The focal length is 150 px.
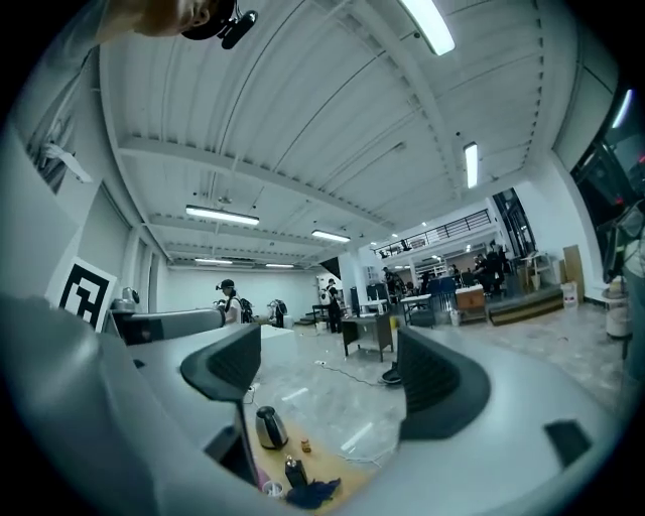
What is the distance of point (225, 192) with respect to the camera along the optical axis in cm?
197.8

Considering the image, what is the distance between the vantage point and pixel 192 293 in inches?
144.30

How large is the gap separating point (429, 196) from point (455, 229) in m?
2.753

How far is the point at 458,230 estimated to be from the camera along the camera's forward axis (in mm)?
4269

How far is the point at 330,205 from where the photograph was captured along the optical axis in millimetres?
2445

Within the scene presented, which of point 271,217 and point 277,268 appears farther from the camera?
point 277,268

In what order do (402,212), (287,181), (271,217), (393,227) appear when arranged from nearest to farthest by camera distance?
(287,181), (271,217), (402,212), (393,227)

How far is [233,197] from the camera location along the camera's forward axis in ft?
6.925

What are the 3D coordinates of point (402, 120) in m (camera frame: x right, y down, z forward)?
(0.800, -1.454, 1.231)

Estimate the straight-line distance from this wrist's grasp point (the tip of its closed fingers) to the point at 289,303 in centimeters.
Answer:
560.7

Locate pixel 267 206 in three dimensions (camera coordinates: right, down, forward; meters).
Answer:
(-1.096, -0.857, 2.532)

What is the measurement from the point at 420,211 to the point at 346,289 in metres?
3.269

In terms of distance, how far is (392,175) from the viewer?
84.48 inches

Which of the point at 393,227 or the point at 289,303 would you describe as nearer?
the point at 393,227

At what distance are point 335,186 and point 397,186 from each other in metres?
1.126

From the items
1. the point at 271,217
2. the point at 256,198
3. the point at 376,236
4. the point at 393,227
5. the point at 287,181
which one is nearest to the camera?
the point at 287,181

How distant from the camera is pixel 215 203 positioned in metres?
2.129

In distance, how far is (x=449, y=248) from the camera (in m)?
4.470

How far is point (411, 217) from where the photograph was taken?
11.948 feet

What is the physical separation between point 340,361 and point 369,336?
0.678 meters

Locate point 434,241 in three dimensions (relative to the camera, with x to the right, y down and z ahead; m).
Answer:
(3.725, -0.445, 4.707)

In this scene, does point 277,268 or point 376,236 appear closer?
point 376,236

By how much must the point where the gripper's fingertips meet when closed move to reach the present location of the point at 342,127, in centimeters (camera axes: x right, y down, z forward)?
(14.6, -139.5, 122.4)

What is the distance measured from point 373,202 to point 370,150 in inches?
50.64

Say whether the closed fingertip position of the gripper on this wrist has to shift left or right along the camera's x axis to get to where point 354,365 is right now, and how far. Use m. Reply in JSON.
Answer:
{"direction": "right", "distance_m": 0.409}

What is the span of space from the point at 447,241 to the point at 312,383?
5.543 metres

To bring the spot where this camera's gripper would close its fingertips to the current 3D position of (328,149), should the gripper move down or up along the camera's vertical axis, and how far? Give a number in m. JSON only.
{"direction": "up", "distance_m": 1.300}
